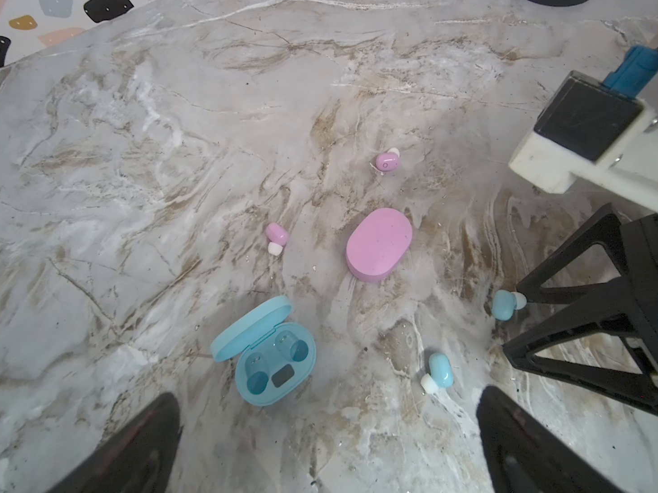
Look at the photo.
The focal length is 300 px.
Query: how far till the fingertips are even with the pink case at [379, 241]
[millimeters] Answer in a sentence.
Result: Along the tool axis, the pink case at [379, 241] sits beyond the tool tip by 146 mm.
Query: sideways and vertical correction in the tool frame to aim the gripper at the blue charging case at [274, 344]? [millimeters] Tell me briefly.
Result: Shift 36 mm left and 73 mm down.
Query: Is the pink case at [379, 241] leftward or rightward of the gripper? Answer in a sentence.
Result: To bring the tool in line with the pink case at [379, 241], nudge it right.
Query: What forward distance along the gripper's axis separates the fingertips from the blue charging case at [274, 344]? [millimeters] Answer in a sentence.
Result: Ignoring sideways offset, the blue charging case at [274, 344] is ahead of the fingertips along the tool axis by 101 mm.
